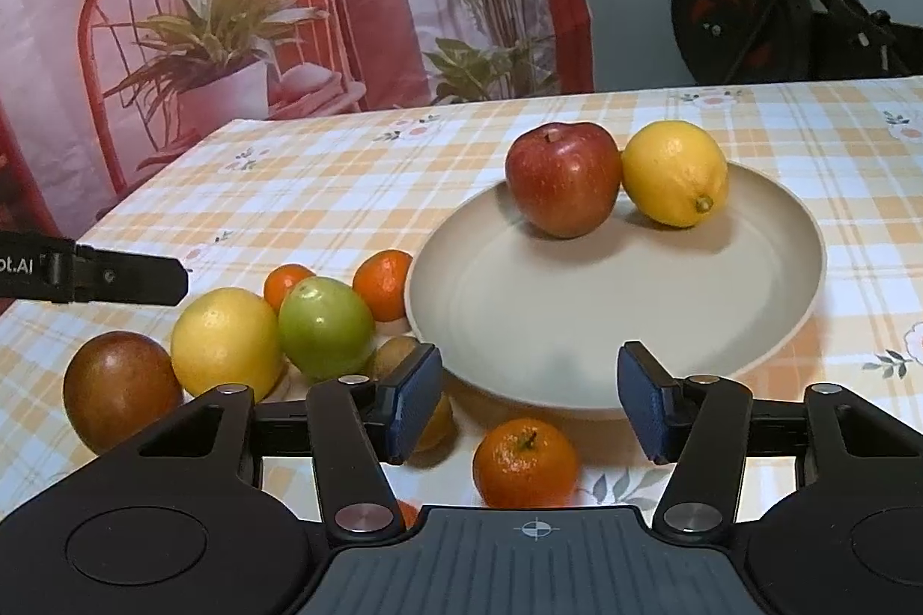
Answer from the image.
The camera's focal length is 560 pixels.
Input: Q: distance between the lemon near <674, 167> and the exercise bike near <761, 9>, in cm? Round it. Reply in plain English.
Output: The estimated distance from the exercise bike near <761, 9> to the lemon near <674, 167> is 110 cm.
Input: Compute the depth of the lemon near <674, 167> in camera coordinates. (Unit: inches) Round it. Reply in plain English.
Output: Along the camera's viewing axis, the lemon near <674, 167> is 11 in out.
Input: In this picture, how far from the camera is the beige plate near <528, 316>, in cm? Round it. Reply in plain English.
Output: The beige plate near <528, 316> is at a depth of 26 cm.
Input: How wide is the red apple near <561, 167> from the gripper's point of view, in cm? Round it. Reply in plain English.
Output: In reality, the red apple near <561, 167> is 6 cm wide.
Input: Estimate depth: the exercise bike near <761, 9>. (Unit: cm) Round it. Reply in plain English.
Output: The camera sees the exercise bike near <761, 9> at a depth of 114 cm.
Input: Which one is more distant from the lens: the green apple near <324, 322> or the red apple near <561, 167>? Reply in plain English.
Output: Comparing how far the green apple near <324, 322> and the red apple near <561, 167> are from the camera, the farther is the red apple.
